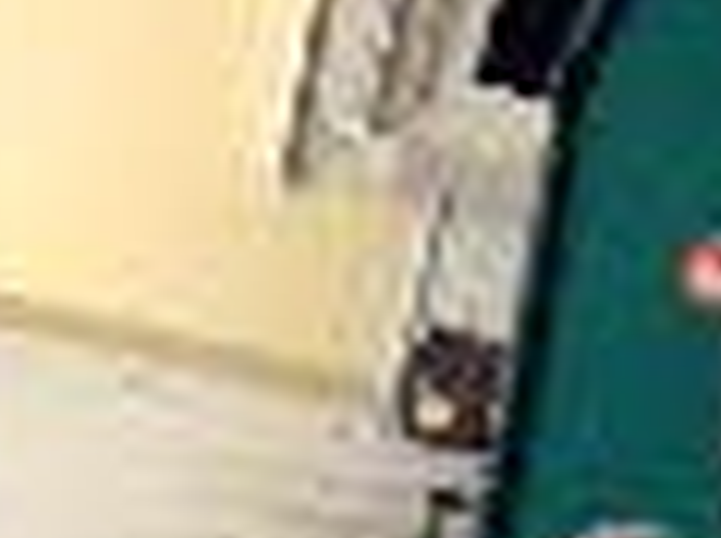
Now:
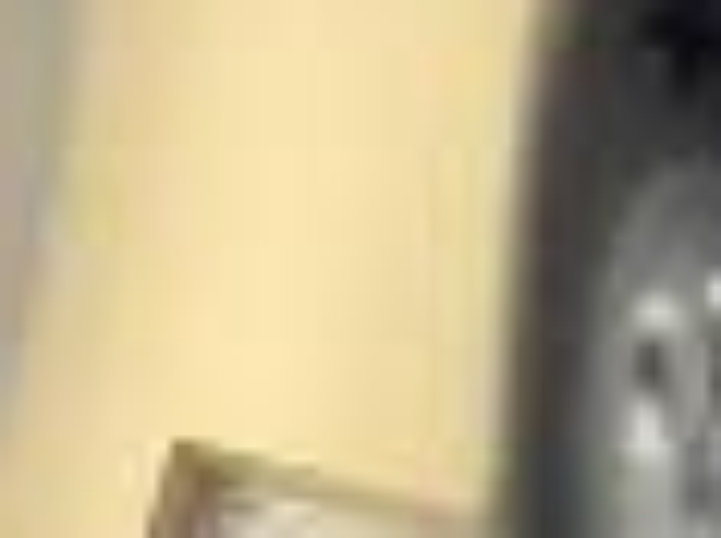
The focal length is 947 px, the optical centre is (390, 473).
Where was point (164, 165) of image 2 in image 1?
out of view
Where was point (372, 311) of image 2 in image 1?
[87, 131]
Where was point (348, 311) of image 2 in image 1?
[62, 131]
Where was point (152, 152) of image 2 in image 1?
out of view
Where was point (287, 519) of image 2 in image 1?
out of view
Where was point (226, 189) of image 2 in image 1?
out of view
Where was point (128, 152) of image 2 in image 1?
out of view
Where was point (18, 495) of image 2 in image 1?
out of view
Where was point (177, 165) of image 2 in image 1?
out of view
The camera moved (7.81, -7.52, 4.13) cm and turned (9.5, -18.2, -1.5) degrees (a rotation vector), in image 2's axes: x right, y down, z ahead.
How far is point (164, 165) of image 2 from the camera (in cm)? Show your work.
In image 1: out of view, so can't triangulate
Depth by eye: about 345.5 cm
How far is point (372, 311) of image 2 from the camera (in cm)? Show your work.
In image 1: (87, 131)
Lens distortion: too large to triangulate
Depth by eye: about 331.0 cm
